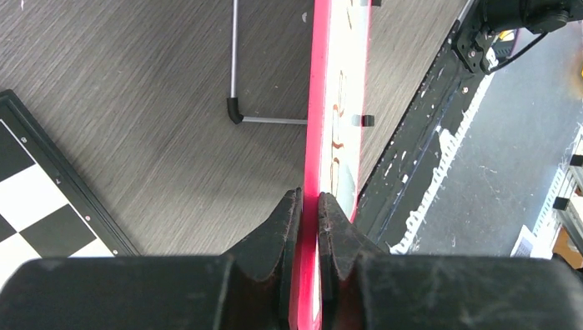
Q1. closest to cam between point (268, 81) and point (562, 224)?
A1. point (268, 81)

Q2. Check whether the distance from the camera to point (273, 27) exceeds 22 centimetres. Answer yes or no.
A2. yes

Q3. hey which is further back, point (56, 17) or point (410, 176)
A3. point (410, 176)

